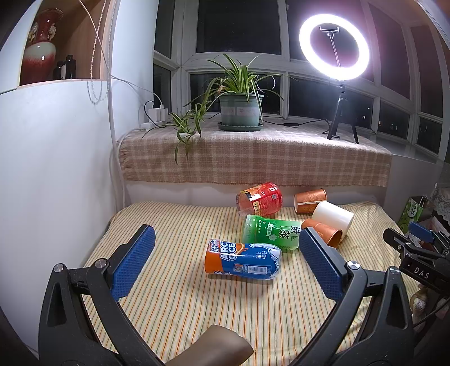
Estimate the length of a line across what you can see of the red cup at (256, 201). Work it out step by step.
Actual span ≈ 11.9 cm
Opposite edges: (237, 207), (282, 195)
Apparent span = sqrt((282 - 237)^2 + (207 - 195)^2) = 47 px
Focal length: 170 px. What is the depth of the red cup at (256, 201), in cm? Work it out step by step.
Depth = focal length * actual span / apparent span = 170 * 11.9 / 47 = 43.0 cm
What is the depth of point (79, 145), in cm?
31.0
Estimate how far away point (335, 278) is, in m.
0.06
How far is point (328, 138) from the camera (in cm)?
47.4
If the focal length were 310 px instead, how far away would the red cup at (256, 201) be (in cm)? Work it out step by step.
Depth = focal length * actual span / apparent span = 310 * 11.9 / 47 = 78.5 cm
